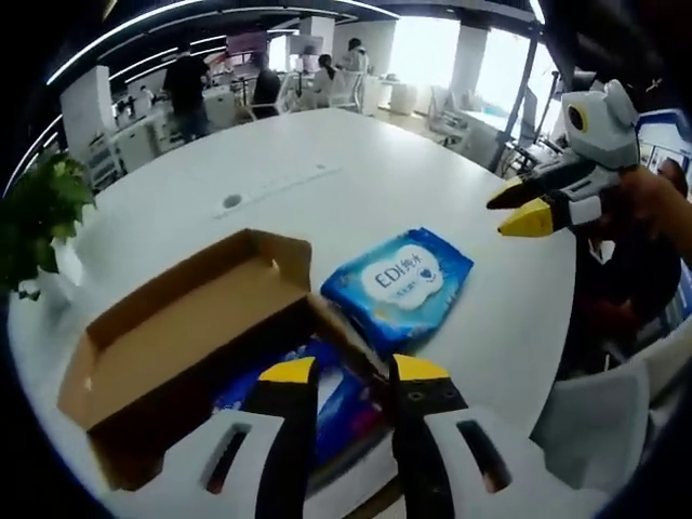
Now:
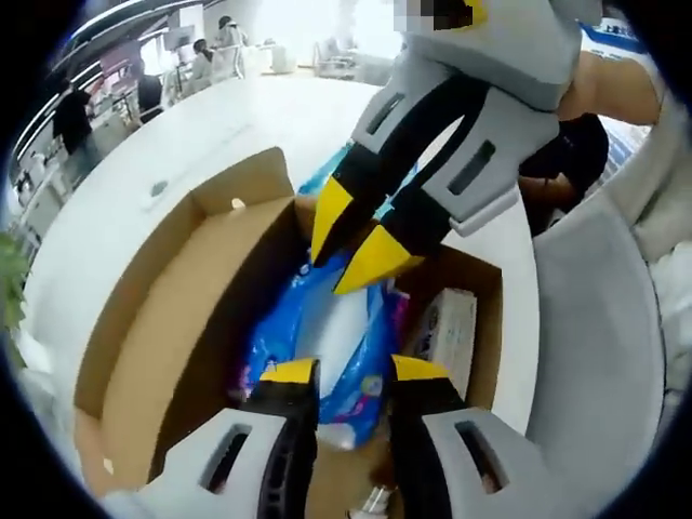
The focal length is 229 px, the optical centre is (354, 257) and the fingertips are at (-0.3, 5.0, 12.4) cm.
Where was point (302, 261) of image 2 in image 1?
[303, 341]
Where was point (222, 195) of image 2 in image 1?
[267, 249]
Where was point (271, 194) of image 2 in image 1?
[296, 278]
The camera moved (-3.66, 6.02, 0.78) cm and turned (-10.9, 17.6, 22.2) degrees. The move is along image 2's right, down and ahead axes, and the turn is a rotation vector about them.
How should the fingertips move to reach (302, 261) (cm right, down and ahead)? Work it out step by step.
Same point in image 1: (303, 341)
Lens distortion: too large to triangulate
Depth by eye ≈ 16.7 cm
Right of the camera = (x − centre x) × depth / focal length = (302 − 354) × 16.7 / 229 = -3.8 cm
Down from the camera = (y − centre y) × depth / focal length = (261 − 257) × 16.7 / 229 = 0.3 cm
Offset = (right, down, depth) − fingertips = (-3.8, 0.3, 16.7) − (-0.3, 5.0, 12.4) = (-3.5, -4.7, 4.3) cm
Would closing now pinch that exact spot? no
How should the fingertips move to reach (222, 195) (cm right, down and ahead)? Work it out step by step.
Same point in image 1: (267, 249)
Lens distortion: too large to triangulate
Depth by eye ≈ 18.7 cm
Right of the camera ≈ -12.6 cm
Down from the camera ≈ -6.0 cm
Offset = (right, down, depth) − fingertips = (-12.6, -6.0, 18.7) − (-0.3, 5.0, 12.4) = (-12.3, -11.0, 6.3) cm
Would closing now pinch that exact spot? no
